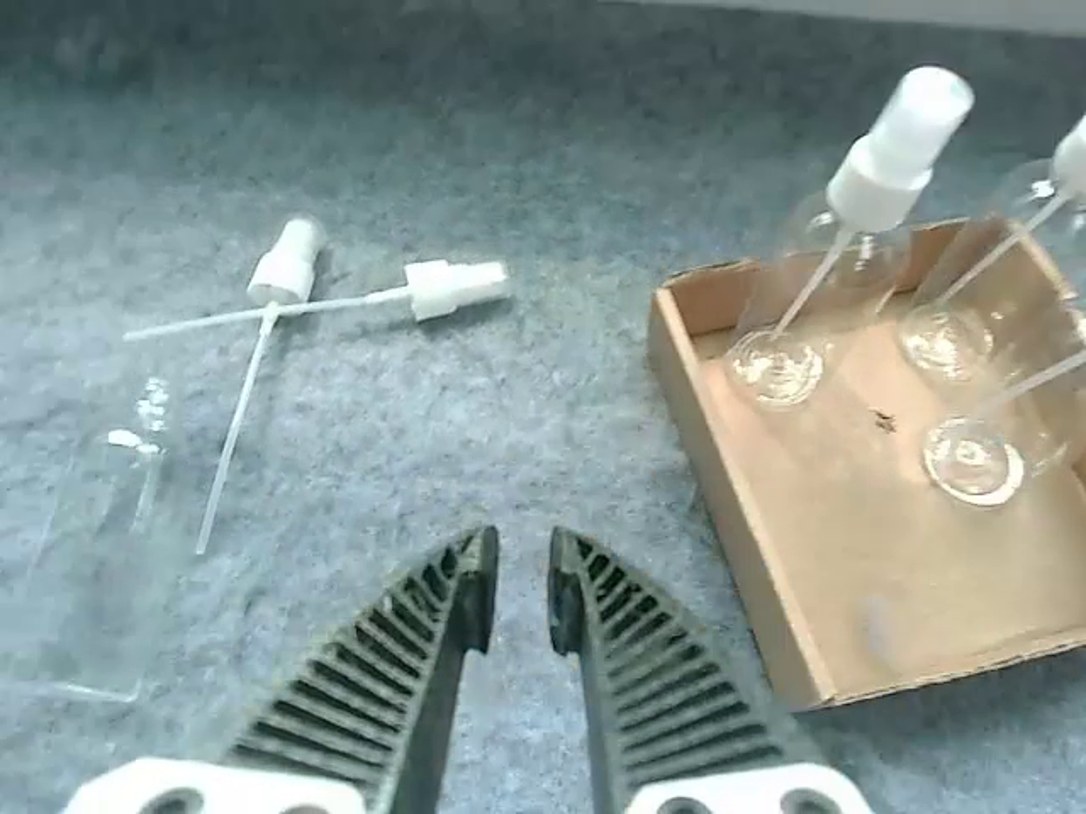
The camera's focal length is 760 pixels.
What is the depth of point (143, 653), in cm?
26.2
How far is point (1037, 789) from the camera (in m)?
0.249
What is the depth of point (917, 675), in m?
0.244
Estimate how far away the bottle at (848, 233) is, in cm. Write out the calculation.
Actual span ≈ 3.7 cm
Opposite edges: (804, 201), (900, 271)
Apparent span = sqrt((900 - 804)^2 + (271 - 201)^2) = 119 px
Distance = focal length * actual span / apparent span = 760 * 3.7 / 119 = 23.6 cm
